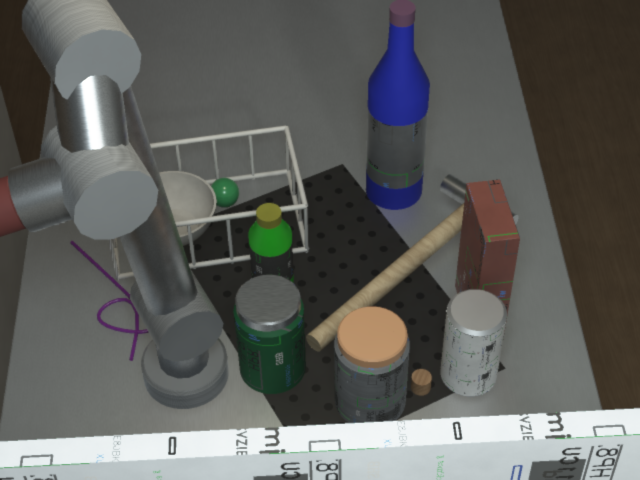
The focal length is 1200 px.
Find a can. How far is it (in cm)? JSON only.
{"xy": [472, 342], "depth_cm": 130.7}
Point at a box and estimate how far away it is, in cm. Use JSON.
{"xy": [487, 242], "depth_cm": 130.2}
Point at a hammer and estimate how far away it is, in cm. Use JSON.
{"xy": [398, 266], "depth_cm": 148.8}
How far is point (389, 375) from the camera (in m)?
1.282
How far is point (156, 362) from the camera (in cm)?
138.3
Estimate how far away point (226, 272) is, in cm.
151.8
